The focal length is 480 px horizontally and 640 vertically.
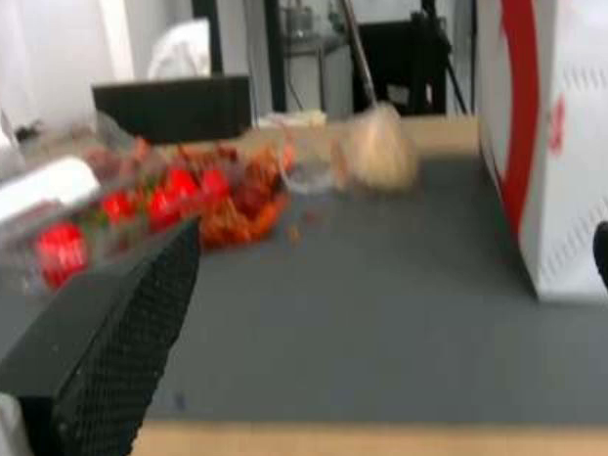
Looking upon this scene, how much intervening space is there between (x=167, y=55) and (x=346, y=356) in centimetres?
65.9

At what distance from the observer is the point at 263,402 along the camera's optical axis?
225 millimetres

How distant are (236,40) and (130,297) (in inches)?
45.56

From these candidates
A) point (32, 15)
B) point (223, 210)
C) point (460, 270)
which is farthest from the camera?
point (32, 15)

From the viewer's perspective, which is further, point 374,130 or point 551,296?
point 374,130

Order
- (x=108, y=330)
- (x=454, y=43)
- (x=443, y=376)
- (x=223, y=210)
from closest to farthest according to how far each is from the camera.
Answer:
(x=108, y=330), (x=443, y=376), (x=223, y=210), (x=454, y=43)

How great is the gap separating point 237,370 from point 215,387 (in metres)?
0.014

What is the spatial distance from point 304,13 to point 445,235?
1649 mm

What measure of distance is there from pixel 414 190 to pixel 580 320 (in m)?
0.238

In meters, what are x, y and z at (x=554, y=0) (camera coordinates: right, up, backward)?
(0.126, 0.086, -0.222)

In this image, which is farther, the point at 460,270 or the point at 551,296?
the point at 460,270

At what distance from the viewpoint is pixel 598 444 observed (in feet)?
0.564

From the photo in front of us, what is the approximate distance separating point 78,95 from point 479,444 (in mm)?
849

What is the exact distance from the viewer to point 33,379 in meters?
0.076

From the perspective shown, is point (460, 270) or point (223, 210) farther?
point (223, 210)

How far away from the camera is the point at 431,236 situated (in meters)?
0.361

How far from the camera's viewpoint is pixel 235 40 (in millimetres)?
1184

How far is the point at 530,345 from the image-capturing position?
230 mm

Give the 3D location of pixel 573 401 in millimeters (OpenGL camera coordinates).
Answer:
(115, -56, -192)

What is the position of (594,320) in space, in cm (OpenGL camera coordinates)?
(15.5, -3.7, -23.8)

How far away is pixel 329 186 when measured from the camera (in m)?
0.485

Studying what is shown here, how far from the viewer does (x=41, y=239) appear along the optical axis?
36.3 centimetres

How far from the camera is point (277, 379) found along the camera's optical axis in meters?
0.239
